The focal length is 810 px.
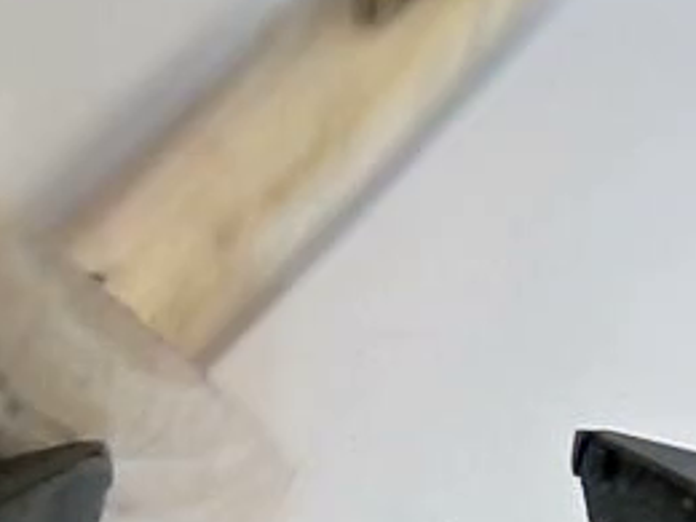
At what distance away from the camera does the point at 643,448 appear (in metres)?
0.086

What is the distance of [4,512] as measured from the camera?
72 mm

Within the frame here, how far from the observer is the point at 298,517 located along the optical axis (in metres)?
0.192

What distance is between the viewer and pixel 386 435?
0.668 feet

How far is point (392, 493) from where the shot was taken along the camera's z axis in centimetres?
19.5
